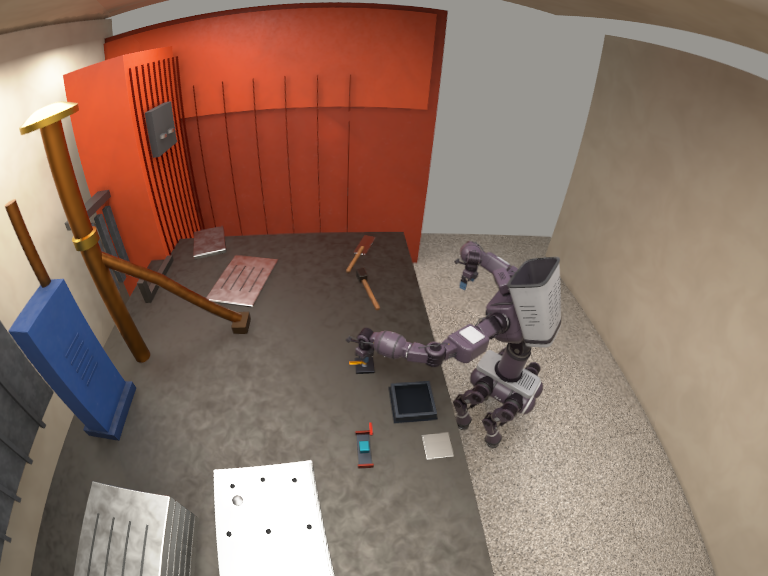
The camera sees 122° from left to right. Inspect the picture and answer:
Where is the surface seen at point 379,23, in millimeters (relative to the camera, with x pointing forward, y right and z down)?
(2424, -37, -2188)

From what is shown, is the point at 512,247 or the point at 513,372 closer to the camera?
the point at 513,372

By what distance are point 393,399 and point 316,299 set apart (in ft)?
2.917

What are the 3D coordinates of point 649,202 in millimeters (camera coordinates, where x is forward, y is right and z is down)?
(2545, 2368, -763)

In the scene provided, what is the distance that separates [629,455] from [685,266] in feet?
5.274

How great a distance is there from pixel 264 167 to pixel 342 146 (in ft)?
2.532

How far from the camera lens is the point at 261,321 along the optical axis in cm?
209.2

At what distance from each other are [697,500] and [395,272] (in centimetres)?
315.2

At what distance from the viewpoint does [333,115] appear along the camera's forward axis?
115.88 inches

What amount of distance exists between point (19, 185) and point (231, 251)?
5.818ft

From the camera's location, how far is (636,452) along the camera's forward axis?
227.8 cm

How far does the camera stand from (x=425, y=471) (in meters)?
1.446

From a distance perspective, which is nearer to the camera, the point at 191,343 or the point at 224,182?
the point at 191,343

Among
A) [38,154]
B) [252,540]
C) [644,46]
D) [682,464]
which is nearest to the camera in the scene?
[252,540]

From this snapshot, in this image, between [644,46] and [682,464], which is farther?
[644,46]

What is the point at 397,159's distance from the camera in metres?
3.289

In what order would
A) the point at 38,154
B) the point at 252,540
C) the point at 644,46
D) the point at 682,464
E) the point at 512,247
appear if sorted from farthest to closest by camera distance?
1. the point at 512,247
2. the point at 644,46
3. the point at 682,464
4. the point at 38,154
5. the point at 252,540

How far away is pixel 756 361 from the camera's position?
146.7 cm

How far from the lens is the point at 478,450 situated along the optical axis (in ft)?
7.806

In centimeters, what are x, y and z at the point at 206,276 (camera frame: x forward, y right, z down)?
(238.5, -128.1, -8.3)

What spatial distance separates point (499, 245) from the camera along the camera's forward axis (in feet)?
14.950

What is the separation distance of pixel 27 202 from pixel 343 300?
2417 millimetres

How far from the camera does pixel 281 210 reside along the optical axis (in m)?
3.493
